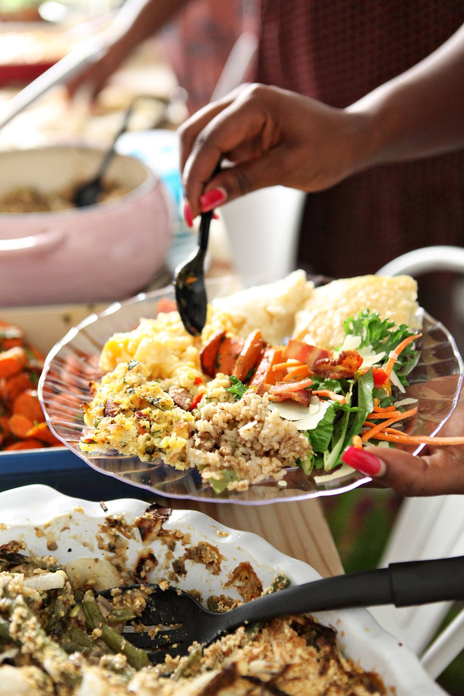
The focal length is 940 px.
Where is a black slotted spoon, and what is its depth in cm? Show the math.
Pixel: (193, 279)
Edges: (188, 330), (220, 163)
Size in the image = sqrt((220 - 188)^2 + (330 - 163)^2) = 170 px
Actual size ≈ 10.8 cm
Depth = focal length * actual size / size in the image = 940 * 10.8 / 170 = 59.7 cm
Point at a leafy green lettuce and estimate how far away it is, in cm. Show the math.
Pixel: (384, 339)
Edges: (350, 316), (415, 365)
Size in the image = sqrt((415 - 350)^2 + (365 - 316)^2) = 81 px
Actual size ≈ 4.8 cm
Depth = focal length * actual size / size in the image = 940 * 4.8 / 81 = 55.7 cm
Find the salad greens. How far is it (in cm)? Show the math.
Pixel: (357, 390)
Edges: (308, 474), (393, 322)
Size in the image = sqrt((393 - 308)^2 + (474 - 322)^2) = 174 px
Actual size ≈ 9.4 cm
Depth = focal length * actual size / size in the image = 940 * 9.4 / 174 = 50.8 cm
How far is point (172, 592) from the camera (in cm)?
47.9
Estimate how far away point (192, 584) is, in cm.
48.5
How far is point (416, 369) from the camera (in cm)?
56.2
